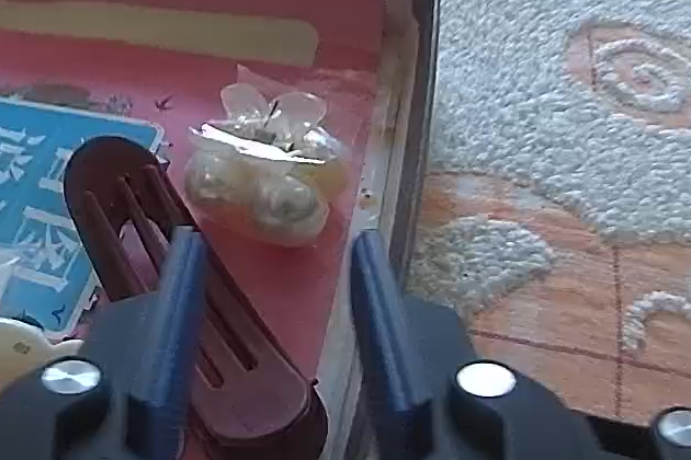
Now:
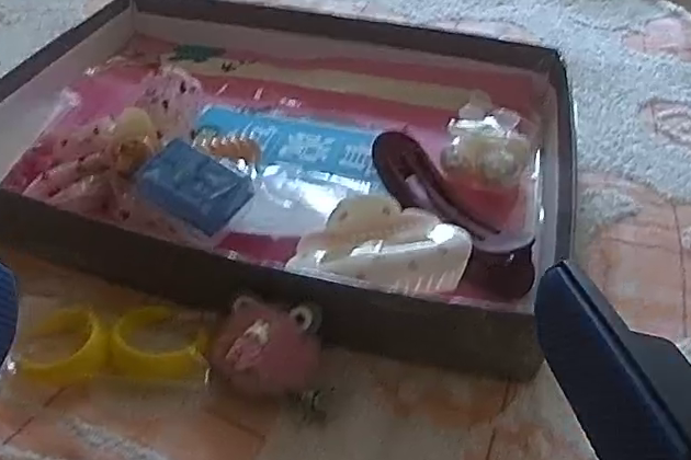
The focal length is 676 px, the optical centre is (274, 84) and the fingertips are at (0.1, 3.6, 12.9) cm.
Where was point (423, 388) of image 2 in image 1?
out of view
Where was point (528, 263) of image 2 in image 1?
[314, 436]
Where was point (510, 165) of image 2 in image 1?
[304, 202]
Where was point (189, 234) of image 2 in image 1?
out of view
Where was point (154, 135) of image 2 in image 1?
out of view
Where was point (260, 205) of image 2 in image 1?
out of view
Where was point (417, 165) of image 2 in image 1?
[141, 202]
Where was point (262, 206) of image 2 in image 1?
out of view
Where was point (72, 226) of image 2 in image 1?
out of view
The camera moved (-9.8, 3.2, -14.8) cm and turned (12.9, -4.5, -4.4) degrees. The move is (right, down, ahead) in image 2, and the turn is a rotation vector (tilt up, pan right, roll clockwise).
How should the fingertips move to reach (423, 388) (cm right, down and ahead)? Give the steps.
Match in image 1: out of view, so can't triangulate
Depth ≈ 22.7 cm
Right of the camera ≈ 5.5 cm
Down from the camera ≈ 11.2 cm
From the fingertips = (right, down, depth) - fingertips = (5.5, 11.2, 22.7) - (0.1, 3.6, 12.9) = (5.4, 7.6, 9.8) cm
Is that point where the fingertips would close? no
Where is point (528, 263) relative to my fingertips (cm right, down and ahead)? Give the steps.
Match in image 1: (314, 436)
Lens distortion: large, but it has little effect on this depth
With the camera's turn undone = (314, 436) rotated by (-12.9, 4.5, 4.4) degrees = (340, 668)
Disparity in y = 668 - 263 = 405 px
Pixels from centre = 668 - 84 = 584 px
Depth = (focal length × move down - pixels from centre × move ahead) / disparity = (676 × 3.2 - 584 × (-14.8)) / 405 = (2163.2 - (-8643.2)) / 405 = 10806.4 / 405 = 26.7 cm
Right of the camera ≈ 10.8 cm
Down from the camera ≈ 7.7 cm
From the fingertips = (right, down, depth) - fingertips = (10.8, 7.7, 26.7) - (0.1, 3.6, 12.9) = (10.7, 4.1, 13.8) cm
Is that point where the fingertips would close? no
